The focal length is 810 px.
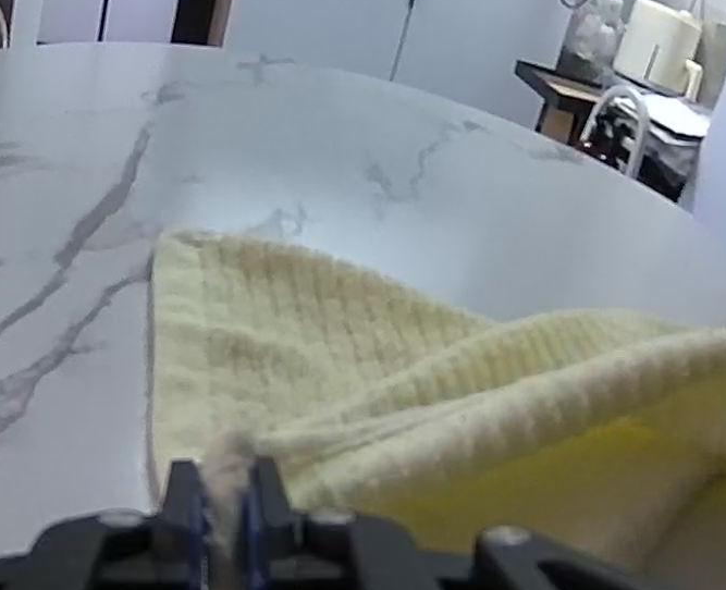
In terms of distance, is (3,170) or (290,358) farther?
(3,170)

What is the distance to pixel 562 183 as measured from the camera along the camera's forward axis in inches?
20.28

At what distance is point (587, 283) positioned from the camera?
0.378 meters

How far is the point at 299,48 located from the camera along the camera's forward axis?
2147 mm

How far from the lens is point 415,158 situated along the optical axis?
1.528 ft

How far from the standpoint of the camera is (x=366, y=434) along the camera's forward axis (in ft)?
0.597

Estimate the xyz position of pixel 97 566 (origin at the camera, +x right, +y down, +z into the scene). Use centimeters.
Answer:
(-3.1, 3.3, 8.9)

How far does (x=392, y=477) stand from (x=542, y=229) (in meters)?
0.282

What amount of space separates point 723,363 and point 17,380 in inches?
7.76

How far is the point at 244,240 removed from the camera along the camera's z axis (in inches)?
11.43

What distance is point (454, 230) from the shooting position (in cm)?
38.8

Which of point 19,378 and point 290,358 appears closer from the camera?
point 19,378

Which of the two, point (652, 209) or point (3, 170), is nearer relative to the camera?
point (3, 170)

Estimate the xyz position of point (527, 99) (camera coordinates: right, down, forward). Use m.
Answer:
(0.506, -0.578, 2.342)

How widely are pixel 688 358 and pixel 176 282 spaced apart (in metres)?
0.164

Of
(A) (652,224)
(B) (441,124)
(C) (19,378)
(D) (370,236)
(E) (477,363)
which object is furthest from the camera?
(B) (441,124)

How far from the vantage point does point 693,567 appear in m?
0.211

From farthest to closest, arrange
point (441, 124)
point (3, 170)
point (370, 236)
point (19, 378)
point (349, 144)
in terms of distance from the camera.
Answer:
point (441, 124) > point (349, 144) > point (370, 236) > point (3, 170) > point (19, 378)

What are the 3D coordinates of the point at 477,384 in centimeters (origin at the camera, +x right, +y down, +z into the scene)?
(3.2, 2.5, 22.1)

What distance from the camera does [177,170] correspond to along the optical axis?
0.357 m

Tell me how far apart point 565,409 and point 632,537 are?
42mm

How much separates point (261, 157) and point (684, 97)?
84.03 inches

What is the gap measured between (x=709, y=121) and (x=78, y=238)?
1.521 meters
